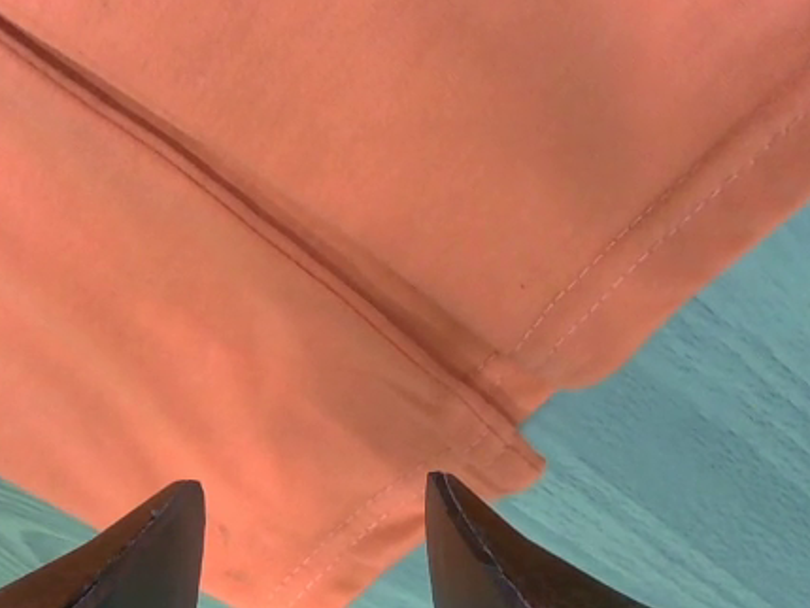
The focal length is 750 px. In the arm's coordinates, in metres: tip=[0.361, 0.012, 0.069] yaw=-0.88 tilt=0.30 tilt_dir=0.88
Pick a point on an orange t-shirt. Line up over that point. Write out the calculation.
Orange t-shirt: at (265, 218)
Going straight down, the gripper lands at: (326, 382)
Offset right in the image ≈ -0.012 m
Offset up in the image ≈ 0.042 m
Image right, in the arm's axes = (cos(yaw), sin(yaw)) = (cos(-0.88), sin(-0.88)) = (0.637, -0.771)
Image up, in the arm's axes = (-sin(yaw), cos(yaw)) = (0.771, 0.637)
Move = offset right × image right + offset up × image up = -0.012 × (0.637, -0.771) + 0.042 × (0.771, 0.637) = (0.025, 0.036) m
New position = tip + move = (0.361, 0.012) + (0.025, 0.036) = (0.386, 0.048) m
Distance to move = √(0.025² + 0.036²) = 0.044 m
Lined up to begin with (within 0.02 m)? 0.044 ≥ 0.02, so no
